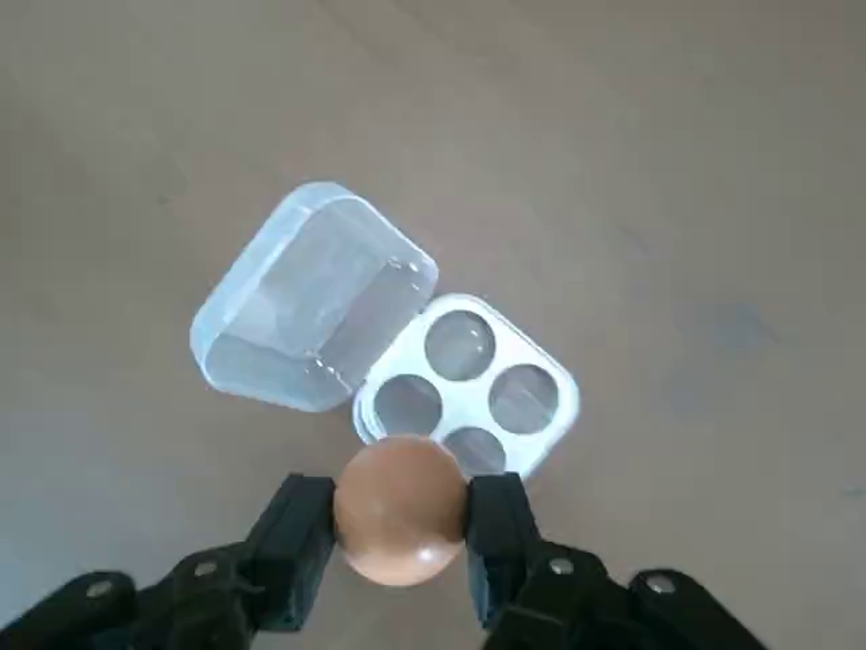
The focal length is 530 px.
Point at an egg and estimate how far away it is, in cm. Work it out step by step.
Pixel: (401, 490)
Opposite edges: (400, 436), (400, 585)
Span in pixels = 585 − 436 = 149 px
Real span ≈ 3.7 cm
Distance = focal length × real span / span in pixels = 530 × 3.7 / 149 = 13.2 cm
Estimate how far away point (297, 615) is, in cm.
10.4
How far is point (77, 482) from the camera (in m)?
0.336
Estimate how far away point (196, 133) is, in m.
0.324
